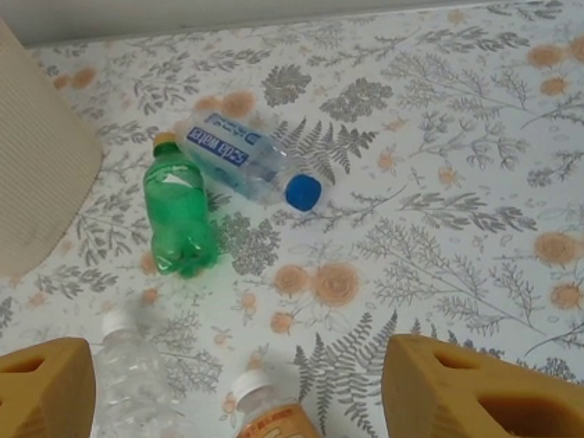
Would pushing the green bottle seen at (182,245) to the right, as seen from the camera, move it toward the blue cap seen at (303,189)? Return JSON.
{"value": "yes"}
If you spun the picture half a turn, which of the blue-capped bottle seen at (238,155) or the green bottle seen at (182,245) would sit higher in the frame? Return JSON.
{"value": "the green bottle"}
Which way should the green bottle seen at (182,245) slide to get closer to the centre of the photo, left or right? Return JSON.
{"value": "right"}
Reading the image line by line, starting at the top like a page of text, which of the white cap seen at (253,380) or the blue-capped bottle seen at (238,155) comes later? Return JSON.
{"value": "the white cap"}
